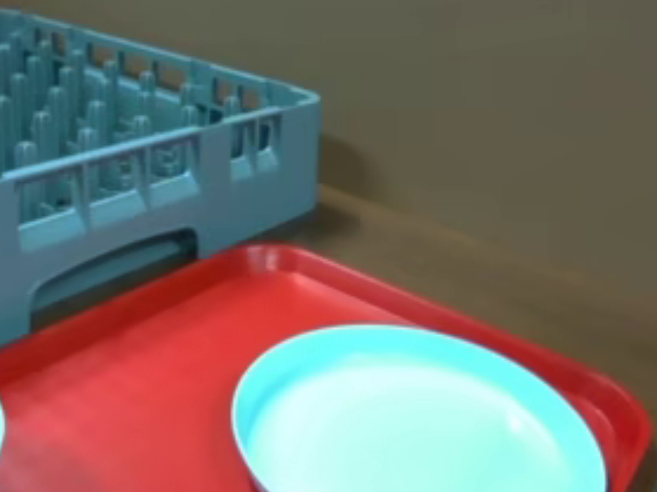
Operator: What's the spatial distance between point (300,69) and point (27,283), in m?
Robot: 0.376 m
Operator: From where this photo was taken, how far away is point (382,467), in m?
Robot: 0.384 m
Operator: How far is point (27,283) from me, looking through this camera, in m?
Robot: 0.442 m
